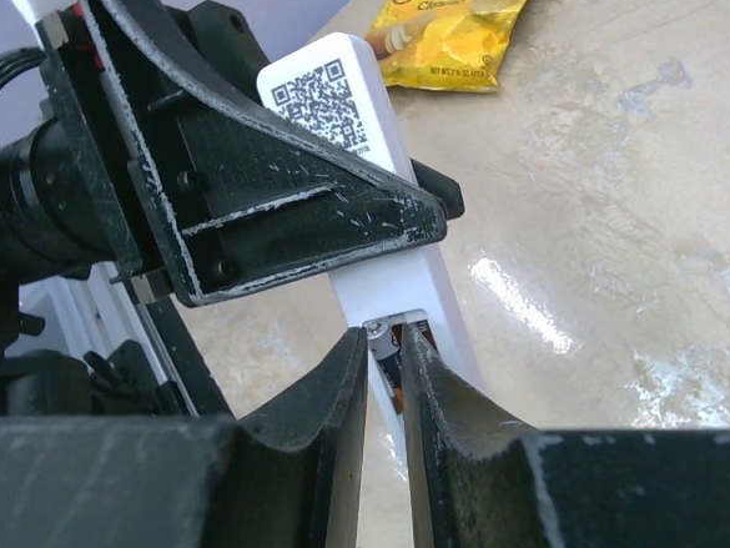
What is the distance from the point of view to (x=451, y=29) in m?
0.426

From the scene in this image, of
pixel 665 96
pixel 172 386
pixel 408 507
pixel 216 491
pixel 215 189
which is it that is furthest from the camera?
pixel 172 386

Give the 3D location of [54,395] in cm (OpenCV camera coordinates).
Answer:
(-21.9, 8.5, 35.2)

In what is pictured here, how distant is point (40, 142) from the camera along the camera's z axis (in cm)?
17.9

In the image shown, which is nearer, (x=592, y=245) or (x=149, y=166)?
(x=149, y=166)

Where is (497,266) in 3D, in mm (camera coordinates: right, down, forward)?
(103, -6, 377)

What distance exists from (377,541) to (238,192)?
0.287m

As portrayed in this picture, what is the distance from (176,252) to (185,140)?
0.036 meters

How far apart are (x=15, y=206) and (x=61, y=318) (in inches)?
17.87

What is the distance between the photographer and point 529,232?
375 mm

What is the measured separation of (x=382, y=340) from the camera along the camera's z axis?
0.544ft

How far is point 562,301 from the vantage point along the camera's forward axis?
34.6 cm

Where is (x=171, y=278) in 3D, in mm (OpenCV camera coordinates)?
(-62, 2, 159)

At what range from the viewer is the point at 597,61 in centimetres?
40.2

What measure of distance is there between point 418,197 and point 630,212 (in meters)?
0.274

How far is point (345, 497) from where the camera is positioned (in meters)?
0.095

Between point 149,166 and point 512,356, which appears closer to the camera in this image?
point 149,166

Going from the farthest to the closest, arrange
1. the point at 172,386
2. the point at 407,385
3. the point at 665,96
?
the point at 172,386, the point at 665,96, the point at 407,385

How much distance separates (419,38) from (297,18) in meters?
0.201

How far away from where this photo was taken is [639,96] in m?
0.376

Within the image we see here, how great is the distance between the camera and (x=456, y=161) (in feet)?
1.399

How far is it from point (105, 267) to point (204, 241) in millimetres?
485

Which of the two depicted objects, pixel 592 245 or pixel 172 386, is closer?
pixel 592 245
